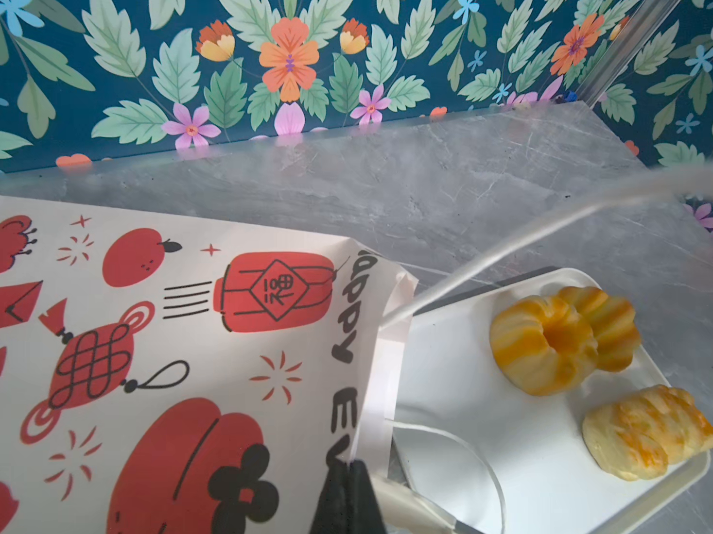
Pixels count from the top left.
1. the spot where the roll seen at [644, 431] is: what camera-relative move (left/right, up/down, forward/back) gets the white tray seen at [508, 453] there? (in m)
0.110 metres to the right; 0.024 metres up; 0.013 metres back.
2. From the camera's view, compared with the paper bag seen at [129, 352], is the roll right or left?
Right.
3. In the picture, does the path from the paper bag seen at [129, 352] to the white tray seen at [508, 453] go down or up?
Down.
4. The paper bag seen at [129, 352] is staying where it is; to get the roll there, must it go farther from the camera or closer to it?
Closer.
